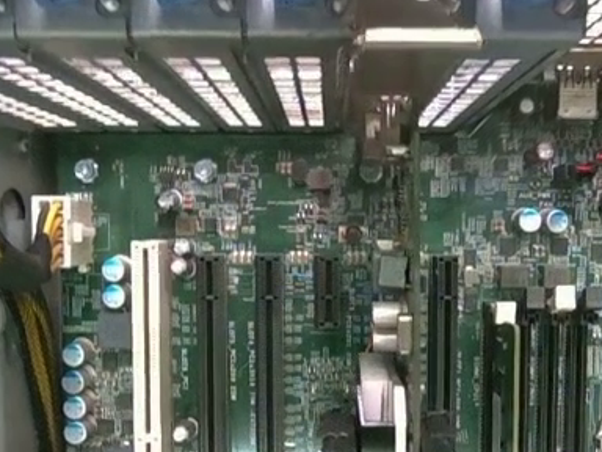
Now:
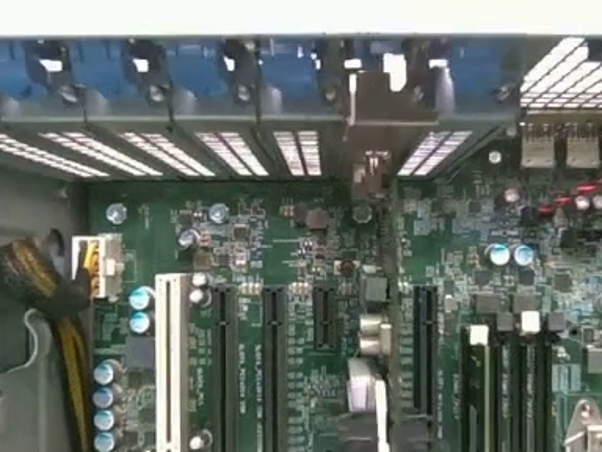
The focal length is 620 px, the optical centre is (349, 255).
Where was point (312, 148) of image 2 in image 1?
[314, 89]
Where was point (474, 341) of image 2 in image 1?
[500, 320]
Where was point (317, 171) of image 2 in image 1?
[319, 121]
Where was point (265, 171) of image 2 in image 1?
[258, 121]
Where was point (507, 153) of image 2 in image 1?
[540, 101]
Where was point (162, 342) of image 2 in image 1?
[139, 319]
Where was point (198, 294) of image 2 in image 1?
[181, 264]
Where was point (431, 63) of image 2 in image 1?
out of view
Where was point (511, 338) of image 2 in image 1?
[542, 316]
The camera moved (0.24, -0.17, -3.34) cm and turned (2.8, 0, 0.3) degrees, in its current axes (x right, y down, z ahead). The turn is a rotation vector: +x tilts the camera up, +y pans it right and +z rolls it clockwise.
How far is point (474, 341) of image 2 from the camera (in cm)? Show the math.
Match in image 1: (500, 320)
Lens distortion: small
Without the rotation = (500, 320) rotated by (-2.8, 0, -0.3) degrees = (501, 350)
Shift in x = 501 − 474 = 27 px
Pixels from centre = 501 − 349 = 152 px
Depth = (focal length × move right − pixels from centre × move ahead) ÷ shift = (620 × 0.24 − 152 × (-3.34)) ÷ 27 = (148.8 − (-507.68)) ÷ 27 = 656.48 ÷ 27 = 24.3 cm
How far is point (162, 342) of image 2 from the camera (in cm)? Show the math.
Match in image 1: (139, 319)
Lens distortion: small
Without the rotation = (139, 319) rotated by (-2.8, 0, -0.3) degrees = (138, 351)
Shift in x = 138 − 162 = -24 px
Pixels from centre = 138 − 349 = -211 px
Depth = (focal length × move right − pixels from centre × move ahead) ÷ shift = (620 × 0.24 − (-211) × (-3.34)) ÷ (-24) = (148.8 − 704.74) ÷ (-24) = -555.94 ÷ (-24) = 23.2 cm
